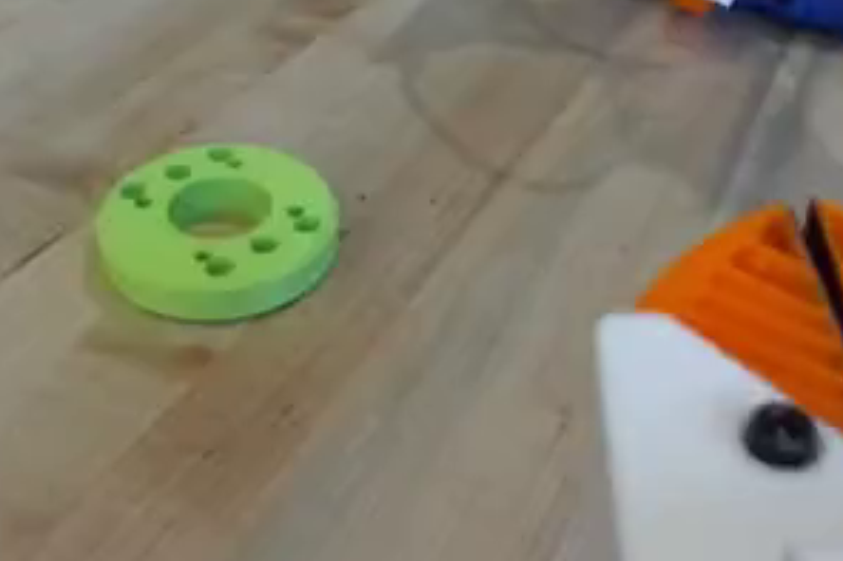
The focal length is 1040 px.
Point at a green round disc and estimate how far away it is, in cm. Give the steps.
Position in the image: (215, 226)
Edge pixels: (98, 233), (337, 233)
Size in pixels = 337 − 98 = 239 px
True size ≈ 8.6 cm
Distance from the camera = focal length × true size ÷ size in pixels = 1040 × 8.6 ÷ 239 = 37.4 cm
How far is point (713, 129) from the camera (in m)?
0.517
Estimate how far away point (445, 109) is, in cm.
50.6
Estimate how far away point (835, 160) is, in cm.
50.9
